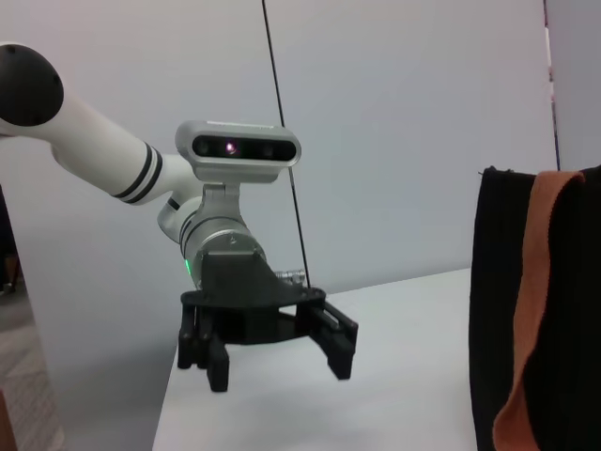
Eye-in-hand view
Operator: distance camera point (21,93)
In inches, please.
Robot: around 16.3 inches
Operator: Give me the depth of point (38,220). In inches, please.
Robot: around 31.4 inches
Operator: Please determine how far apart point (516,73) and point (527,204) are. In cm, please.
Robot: around 61.2 centimeters
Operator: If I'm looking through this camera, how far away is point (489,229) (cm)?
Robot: around 33.0 centimeters
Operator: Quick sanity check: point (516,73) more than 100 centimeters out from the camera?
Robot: no
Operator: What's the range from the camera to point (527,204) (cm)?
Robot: around 30.8 centimeters
